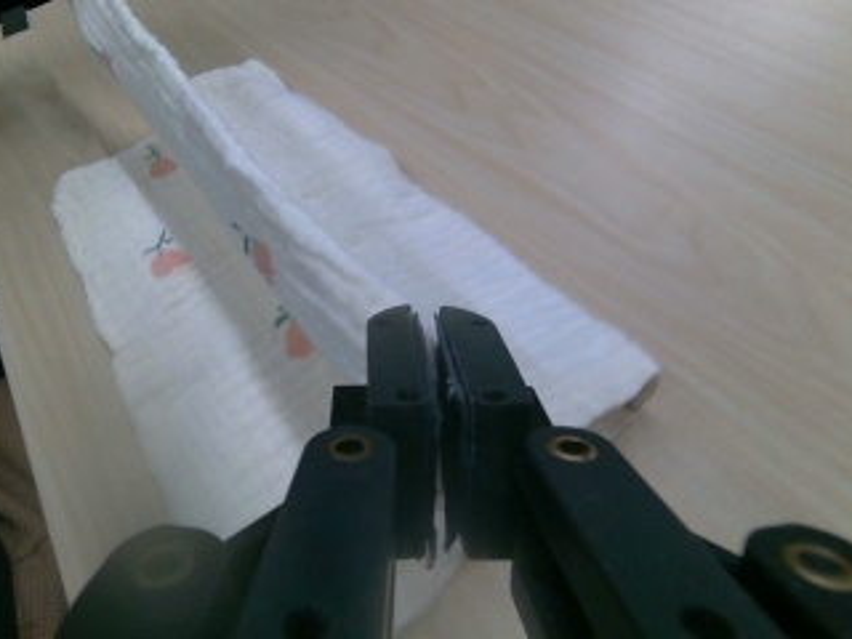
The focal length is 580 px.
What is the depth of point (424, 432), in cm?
7.7
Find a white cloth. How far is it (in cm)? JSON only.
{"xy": [190, 315], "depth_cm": 23.3}
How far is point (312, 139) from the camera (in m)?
0.286
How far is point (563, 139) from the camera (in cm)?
26.0
